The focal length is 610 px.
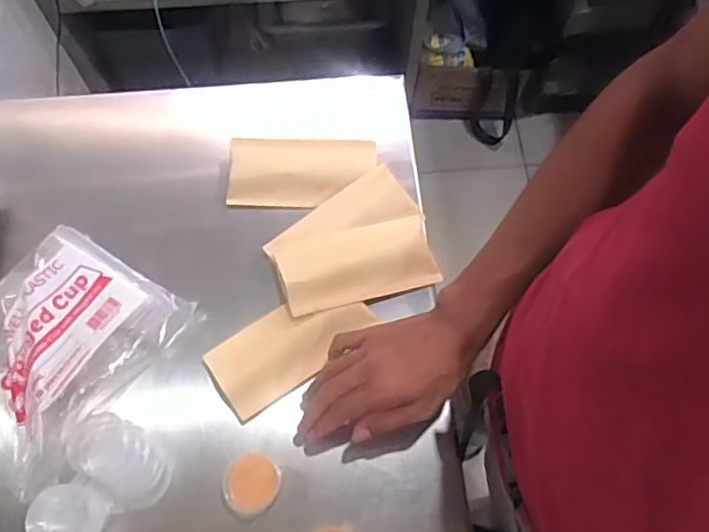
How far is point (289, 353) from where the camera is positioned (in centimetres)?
58.5

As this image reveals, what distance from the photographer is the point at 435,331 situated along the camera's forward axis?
1.669 ft

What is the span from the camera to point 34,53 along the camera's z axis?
1.12 metres

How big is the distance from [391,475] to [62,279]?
357mm

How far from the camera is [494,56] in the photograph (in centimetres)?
143.6

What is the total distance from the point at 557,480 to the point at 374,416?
190mm

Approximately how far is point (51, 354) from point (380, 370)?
0.953 ft

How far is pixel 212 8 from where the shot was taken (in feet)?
4.00

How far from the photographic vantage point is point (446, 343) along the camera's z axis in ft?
1.64

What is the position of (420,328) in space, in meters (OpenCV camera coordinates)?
(0.055, 0.052, 0.515)

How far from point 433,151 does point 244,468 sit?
3.869ft

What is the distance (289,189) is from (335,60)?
2.839 feet

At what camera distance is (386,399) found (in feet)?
1.64

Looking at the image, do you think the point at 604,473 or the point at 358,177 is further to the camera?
the point at 358,177

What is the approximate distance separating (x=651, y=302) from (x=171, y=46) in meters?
1.28

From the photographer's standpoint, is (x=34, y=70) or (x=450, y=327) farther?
(x=34, y=70)

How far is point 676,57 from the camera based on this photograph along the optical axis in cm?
39.0

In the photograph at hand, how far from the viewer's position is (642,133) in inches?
16.25

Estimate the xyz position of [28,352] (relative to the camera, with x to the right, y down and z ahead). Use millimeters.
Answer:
(-287, 76, 541)

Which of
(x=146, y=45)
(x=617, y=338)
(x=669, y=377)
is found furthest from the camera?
(x=146, y=45)

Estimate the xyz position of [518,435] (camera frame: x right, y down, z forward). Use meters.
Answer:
(0.105, 0.109, 0.395)

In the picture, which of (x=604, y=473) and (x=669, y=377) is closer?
(x=669, y=377)

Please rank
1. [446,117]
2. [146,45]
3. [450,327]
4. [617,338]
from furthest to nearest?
1. [446,117]
2. [146,45]
3. [450,327]
4. [617,338]
